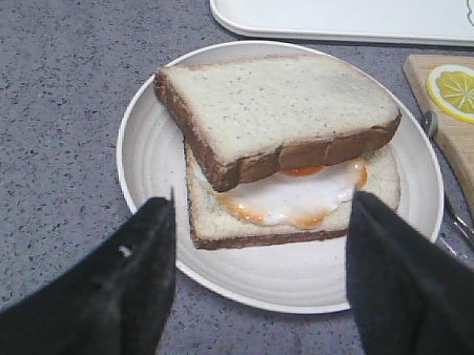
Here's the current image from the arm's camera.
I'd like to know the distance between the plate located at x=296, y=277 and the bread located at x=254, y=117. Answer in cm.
About 9.3 centimetres
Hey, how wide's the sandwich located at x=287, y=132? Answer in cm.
About 12.4 centimetres
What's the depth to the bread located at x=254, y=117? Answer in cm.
About 29.8 centimetres
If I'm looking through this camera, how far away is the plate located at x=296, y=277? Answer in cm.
About 28.9 centimetres
